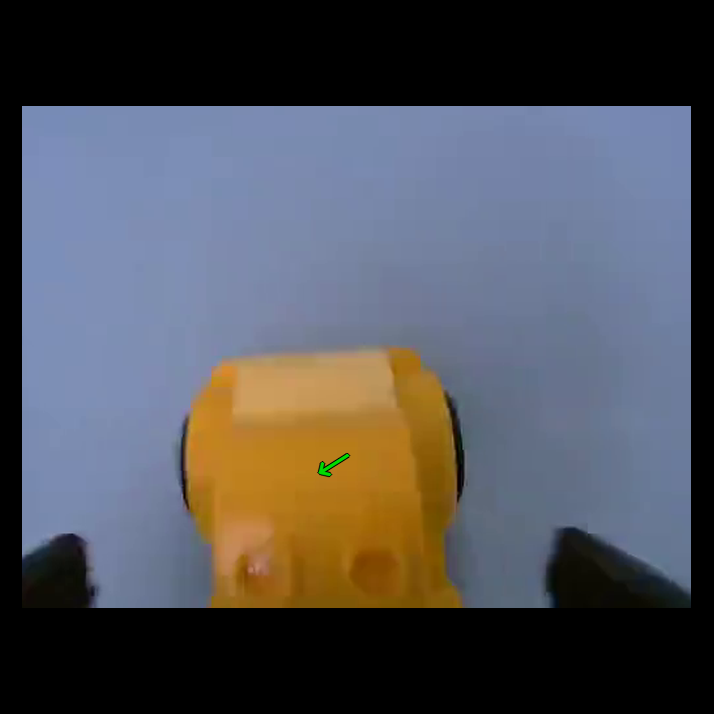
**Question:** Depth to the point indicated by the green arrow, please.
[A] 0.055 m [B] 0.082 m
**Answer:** [B]

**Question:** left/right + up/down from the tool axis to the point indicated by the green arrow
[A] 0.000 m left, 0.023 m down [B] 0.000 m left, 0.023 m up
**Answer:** [B]

